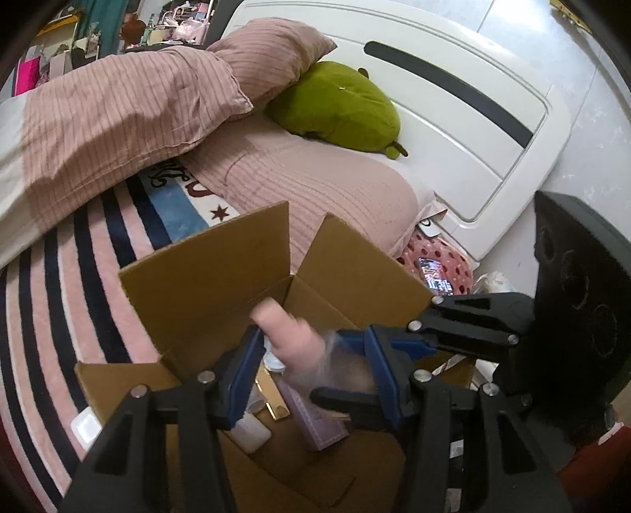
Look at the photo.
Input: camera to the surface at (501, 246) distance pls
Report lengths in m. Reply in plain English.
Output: Roughly 0.575 meters from the viewpoint.
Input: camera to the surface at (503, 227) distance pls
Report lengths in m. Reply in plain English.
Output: Roughly 0.468 meters from the viewpoint.
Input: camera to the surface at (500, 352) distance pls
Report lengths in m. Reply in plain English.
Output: Roughly 0.100 meters from the viewpoint.
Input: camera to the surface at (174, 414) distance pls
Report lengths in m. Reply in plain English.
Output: Roughly 0.060 meters from the viewpoint.
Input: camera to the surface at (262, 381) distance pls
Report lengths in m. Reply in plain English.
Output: Roughly 0.225 meters from the viewpoint.
